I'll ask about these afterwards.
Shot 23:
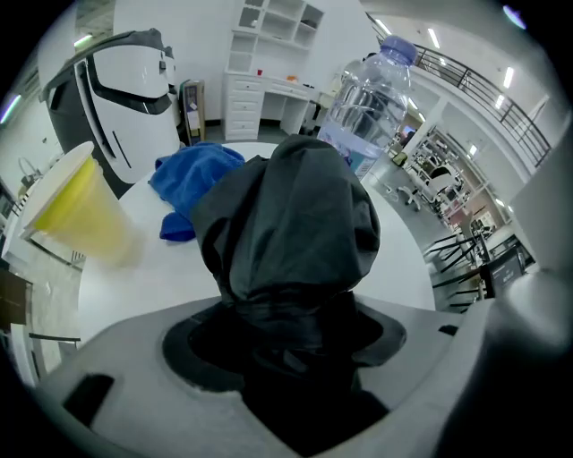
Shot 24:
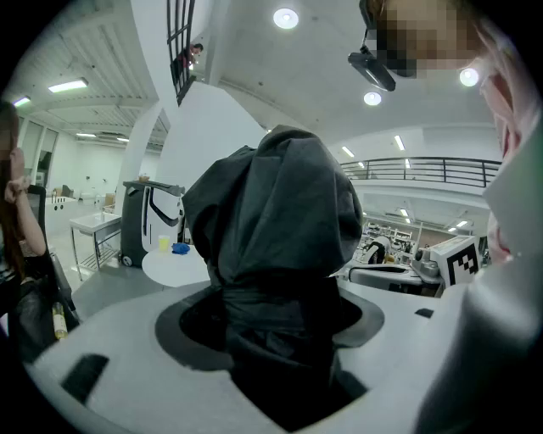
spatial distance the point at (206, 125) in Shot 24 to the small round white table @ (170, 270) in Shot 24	9.8 feet
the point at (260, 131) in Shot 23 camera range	5.5 feet
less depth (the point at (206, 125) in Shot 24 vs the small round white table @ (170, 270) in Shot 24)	the small round white table @ (170, 270) in Shot 24
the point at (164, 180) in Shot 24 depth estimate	6.9 feet
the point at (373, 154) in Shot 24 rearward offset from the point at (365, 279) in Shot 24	17.9 feet
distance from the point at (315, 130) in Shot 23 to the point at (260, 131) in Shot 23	3.4 feet
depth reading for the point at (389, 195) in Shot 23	5.9 feet
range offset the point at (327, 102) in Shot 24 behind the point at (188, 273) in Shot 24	11.3 feet
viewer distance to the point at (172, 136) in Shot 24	6.6 feet
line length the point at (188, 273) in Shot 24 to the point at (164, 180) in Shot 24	8.5 feet
